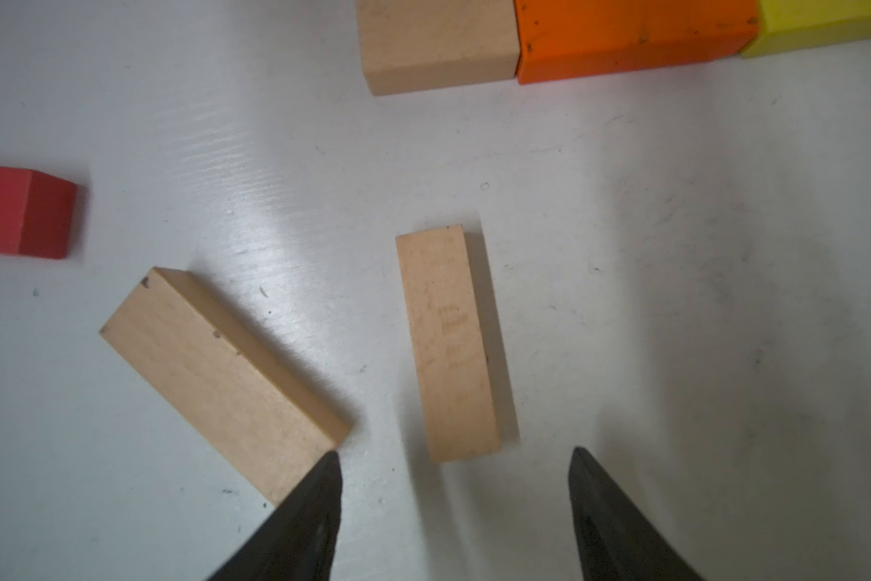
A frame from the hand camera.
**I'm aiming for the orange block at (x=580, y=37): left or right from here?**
right

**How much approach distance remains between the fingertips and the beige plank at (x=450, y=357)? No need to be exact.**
about 3 centimetres

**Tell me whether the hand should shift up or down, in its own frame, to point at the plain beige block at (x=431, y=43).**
up

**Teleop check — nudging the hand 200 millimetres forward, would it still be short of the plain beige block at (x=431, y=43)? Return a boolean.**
false

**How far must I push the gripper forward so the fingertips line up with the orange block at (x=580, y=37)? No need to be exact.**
about 8 centimetres

